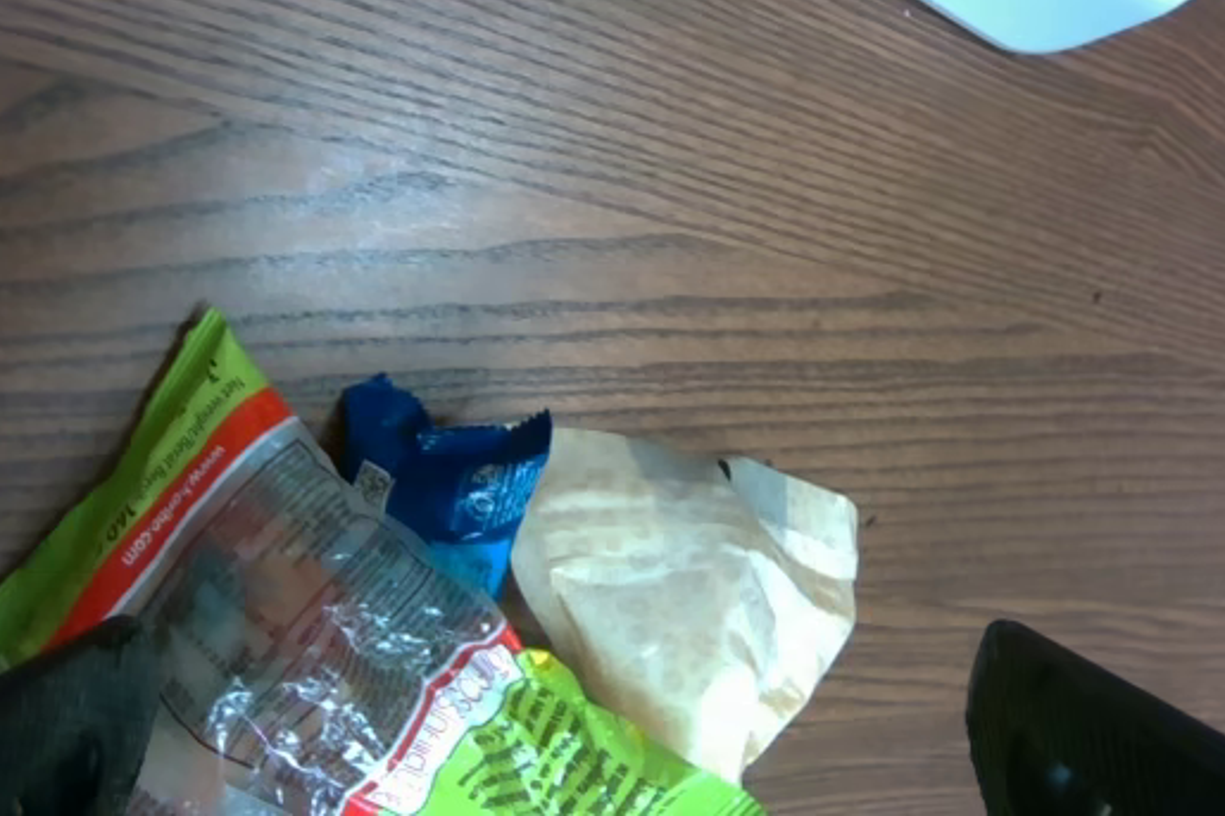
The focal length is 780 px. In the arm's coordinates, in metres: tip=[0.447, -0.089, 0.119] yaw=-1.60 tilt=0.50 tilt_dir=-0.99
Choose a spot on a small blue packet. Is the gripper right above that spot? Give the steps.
Small blue packet: pixel (445, 474)
Spot straight below the gripper: (373, 460)
Offset right in the picture ≈ 0.014 m
Offset up in the picture ≈ -0.003 m
Picture right, in the arm's axes = (cos(yaw), sin(yaw)) = (cos(-1.60), sin(-1.60)) = (-0.029, -1.000)
Picture up, in the arm's axes = (-sin(yaw), cos(yaw)) = (1.000, -0.029)
Move = offset right * picture right + offset up * picture up = 0.014 * (-0.029, -1.000) + (-0.003) * (1.000, -0.029) = (-0.003, -0.014) m
New position = tip + move = (0.447, -0.089) + (-0.003, -0.014) = (0.444, -0.103) m
Length of the move = sqrt((-0.003)^2 + (-0.014)^2) = 0.014 m
Lined up (within 0.02 m)? 0.014 < 0.02, so yes
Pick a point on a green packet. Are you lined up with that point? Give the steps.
Green packet: pixel (362, 700)
Spot straight below the gripper: (373, 460)
Offset right in the picture ≈ -0.010 m
Offset up in the picture ≈ -0.043 m
Picture right, in the arm's axes = (cos(yaw), sin(yaw)) = (cos(-1.60), sin(-1.60)) = (-0.029, -1.000)
Picture up, in the arm's axes = (-sin(yaw), cos(yaw)) = (1.000, -0.029)
Move = offset right * picture right + offset up * picture up = -0.010 * (-0.029, -1.000) + (-0.043) * (1.000, -0.029) = (-0.043, 0.011) m
New position = tip + move = (0.447, -0.089) + (-0.043, 0.011) = (0.404, -0.078) m
Length of the move = sqrt((-0.043)^2 + 0.011^2) = 0.044 m
Lined up (within 0.02 m)? 0.044 >= 0.02, so no
